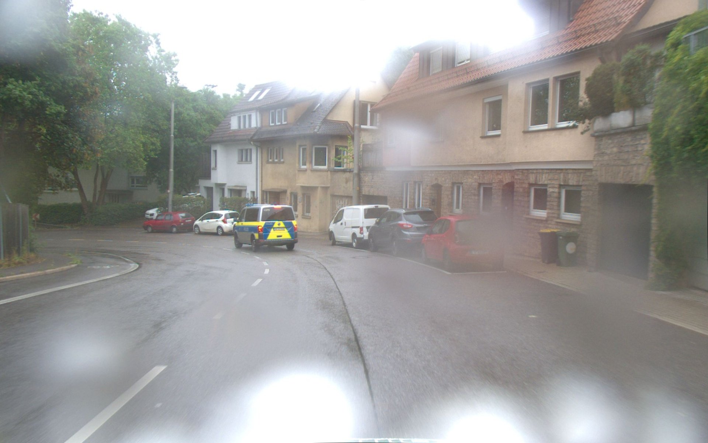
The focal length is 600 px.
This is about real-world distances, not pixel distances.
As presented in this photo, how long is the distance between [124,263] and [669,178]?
1774 centimetres

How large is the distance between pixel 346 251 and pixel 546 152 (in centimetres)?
938

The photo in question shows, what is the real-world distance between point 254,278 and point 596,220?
8.67 meters

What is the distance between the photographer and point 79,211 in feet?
165

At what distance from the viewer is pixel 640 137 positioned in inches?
503

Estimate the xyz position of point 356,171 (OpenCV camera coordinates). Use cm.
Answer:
(-20, -252, 3361)

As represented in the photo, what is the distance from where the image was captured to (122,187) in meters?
62.1

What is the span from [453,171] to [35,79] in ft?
55.1

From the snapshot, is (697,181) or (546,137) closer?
(697,181)

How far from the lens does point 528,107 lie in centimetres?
1890

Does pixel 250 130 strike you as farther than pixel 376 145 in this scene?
Yes

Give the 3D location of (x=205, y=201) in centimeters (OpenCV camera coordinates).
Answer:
(-1157, -118, 4481)

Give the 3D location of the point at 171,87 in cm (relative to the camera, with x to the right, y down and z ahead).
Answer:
(-1566, -1030, 4953)

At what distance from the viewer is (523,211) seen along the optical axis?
1939cm

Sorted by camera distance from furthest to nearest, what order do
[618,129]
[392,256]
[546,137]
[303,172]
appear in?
[303,172], [392,256], [546,137], [618,129]

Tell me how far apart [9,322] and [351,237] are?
18762 millimetres

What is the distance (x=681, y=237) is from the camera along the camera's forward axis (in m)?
11.3

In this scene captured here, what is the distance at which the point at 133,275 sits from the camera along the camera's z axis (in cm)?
1590

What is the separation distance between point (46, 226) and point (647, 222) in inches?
1839

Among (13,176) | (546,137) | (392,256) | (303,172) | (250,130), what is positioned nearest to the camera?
(546,137)

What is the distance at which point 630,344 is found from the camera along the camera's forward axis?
23.6 ft

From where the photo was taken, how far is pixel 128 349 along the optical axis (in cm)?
682

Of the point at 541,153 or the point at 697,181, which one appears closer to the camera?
the point at 697,181
